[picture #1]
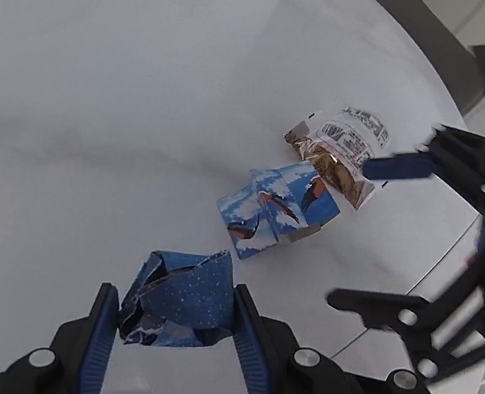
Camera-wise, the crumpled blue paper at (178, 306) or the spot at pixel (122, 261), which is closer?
the crumpled blue paper at (178, 306)
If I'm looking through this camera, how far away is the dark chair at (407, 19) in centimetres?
approximately 65.6 centimeters
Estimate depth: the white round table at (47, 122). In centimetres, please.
approximately 21.9 centimeters
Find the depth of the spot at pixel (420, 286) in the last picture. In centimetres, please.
approximately 31.9 centimeters
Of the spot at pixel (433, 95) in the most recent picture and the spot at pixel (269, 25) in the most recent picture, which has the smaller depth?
the spot at pixel (269, 25) in the most recent picture
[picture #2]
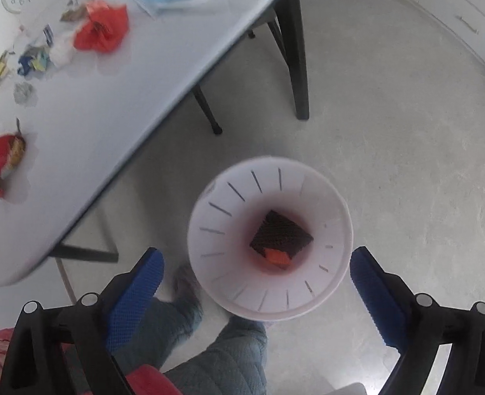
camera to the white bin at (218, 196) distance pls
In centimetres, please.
approximately 40.5 centimeters
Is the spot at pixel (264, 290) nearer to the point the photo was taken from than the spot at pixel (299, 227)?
yes
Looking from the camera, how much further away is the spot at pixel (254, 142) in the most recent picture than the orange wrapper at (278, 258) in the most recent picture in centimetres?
approximately 39.9 centimeters
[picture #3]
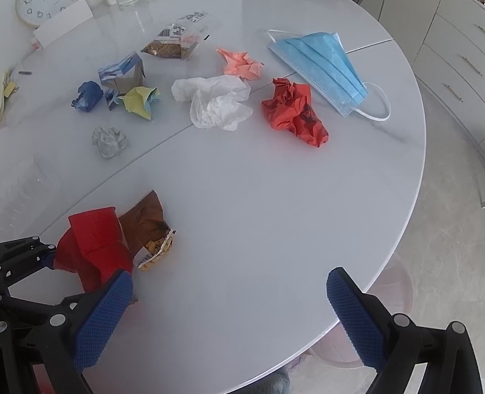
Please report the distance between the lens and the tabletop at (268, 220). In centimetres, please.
approximately 20.1 centimeters
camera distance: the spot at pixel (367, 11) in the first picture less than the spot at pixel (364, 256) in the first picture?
no
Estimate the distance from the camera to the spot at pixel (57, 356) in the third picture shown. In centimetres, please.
approximately 3.9 centimeters
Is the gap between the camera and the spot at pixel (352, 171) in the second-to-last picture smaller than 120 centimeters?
yes
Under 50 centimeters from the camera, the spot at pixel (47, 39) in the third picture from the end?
yes
